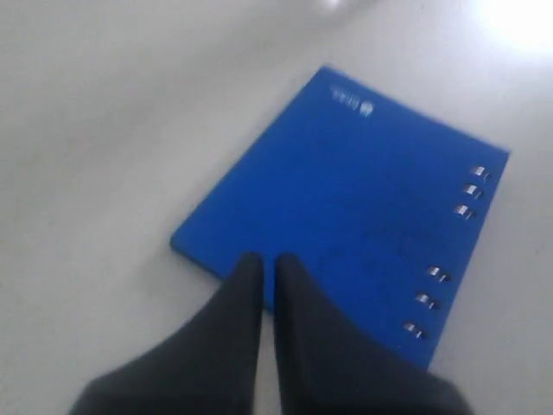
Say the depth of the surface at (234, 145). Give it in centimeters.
approximately 30.0 cm

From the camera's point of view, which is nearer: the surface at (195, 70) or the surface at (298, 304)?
the surface at (298, 304)

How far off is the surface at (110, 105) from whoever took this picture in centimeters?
approximately 30.5 cm

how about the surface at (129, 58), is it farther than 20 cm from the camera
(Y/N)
Y

